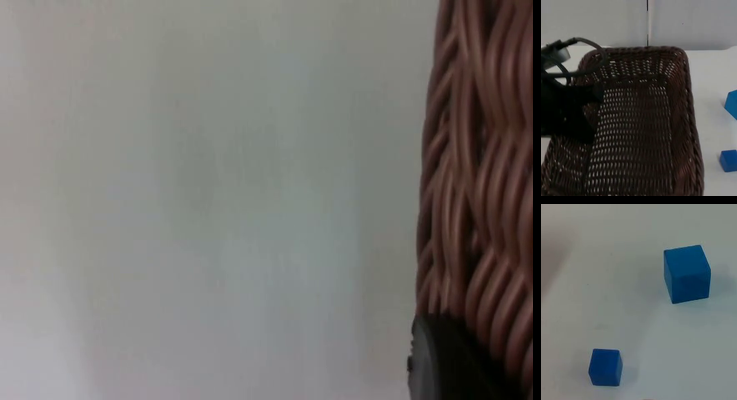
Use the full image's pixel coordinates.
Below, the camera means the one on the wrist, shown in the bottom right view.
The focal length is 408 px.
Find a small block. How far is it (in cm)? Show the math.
Pixel: (605, 368)
Edge pixels: (605, 349), (605, 386)
Apparent size = 386 - 349 = 37 px
Actual size ≈ 4.0 cm
Distance from the camera = focal length × actual size / apparent size = 408 × 4.0 / 37 = 44.1 cm
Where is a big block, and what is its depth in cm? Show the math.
Pixel: (687, 273)
Edge pixels: (683, 247), (691, 300)
Apparent size = √((691 - 683)² + (300 - 247)²) = 54 px
Actual size ≈ 6.8 cm
Distance from the camera = focal length × actual size / apparent size = 408 × 6.8 / 54 = 51.4 cm
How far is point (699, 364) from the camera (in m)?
0.463
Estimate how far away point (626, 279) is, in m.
0.552
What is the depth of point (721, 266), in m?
0.569
